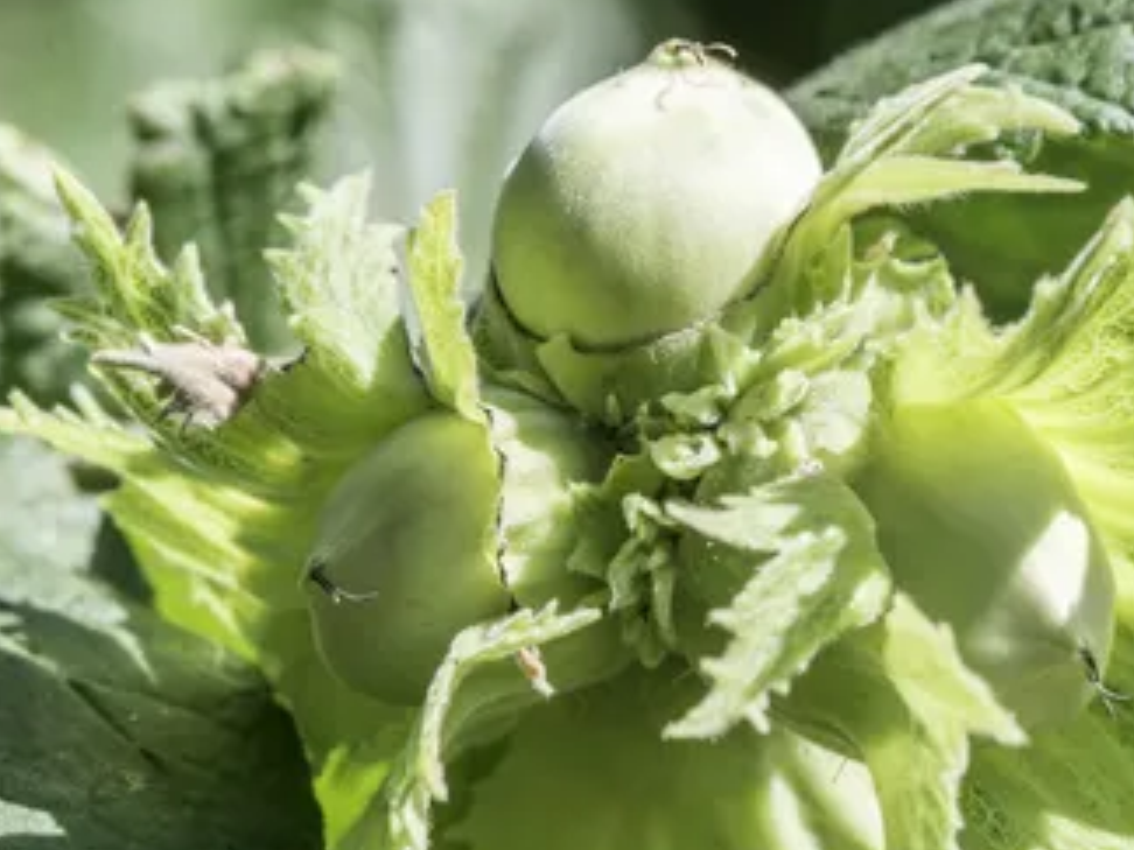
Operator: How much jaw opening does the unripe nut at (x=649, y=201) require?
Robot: Roughly 1.7 centimeters
